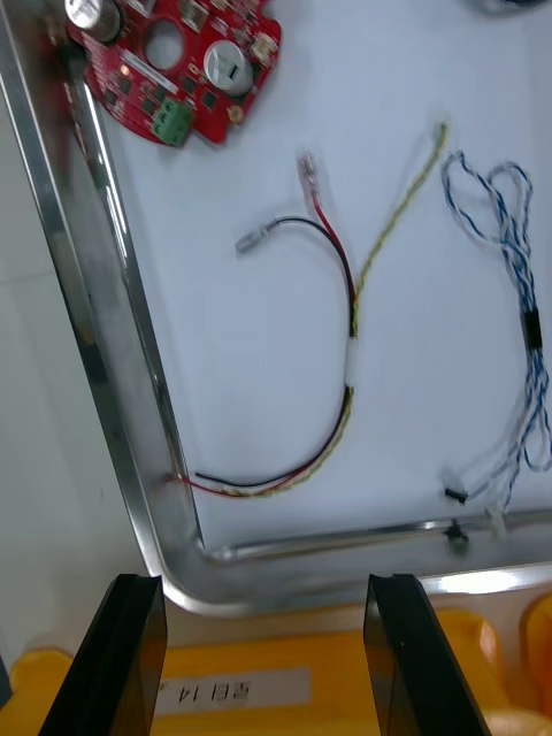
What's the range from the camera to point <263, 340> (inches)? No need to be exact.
9 in

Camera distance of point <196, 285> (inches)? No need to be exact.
9 in

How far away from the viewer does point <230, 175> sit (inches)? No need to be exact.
8 in

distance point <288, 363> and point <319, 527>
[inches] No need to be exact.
4 in

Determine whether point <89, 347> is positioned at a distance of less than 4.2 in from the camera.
No

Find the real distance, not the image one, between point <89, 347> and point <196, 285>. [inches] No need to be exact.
2 in

